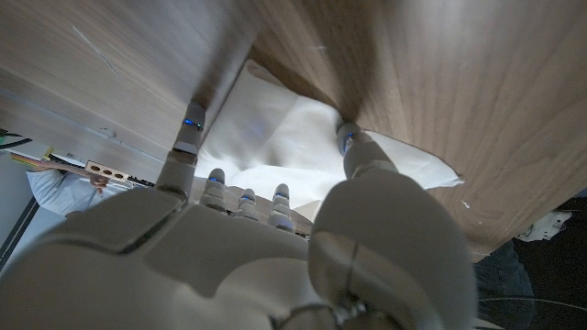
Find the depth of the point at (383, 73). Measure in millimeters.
around 92 mm
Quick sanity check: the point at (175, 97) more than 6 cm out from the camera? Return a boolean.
true
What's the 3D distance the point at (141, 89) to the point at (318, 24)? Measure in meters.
around 0.123 m
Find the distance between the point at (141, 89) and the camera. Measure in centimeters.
around 13.5 cm
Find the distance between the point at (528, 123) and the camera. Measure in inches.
around 4.0 in
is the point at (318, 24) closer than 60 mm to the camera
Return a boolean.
false
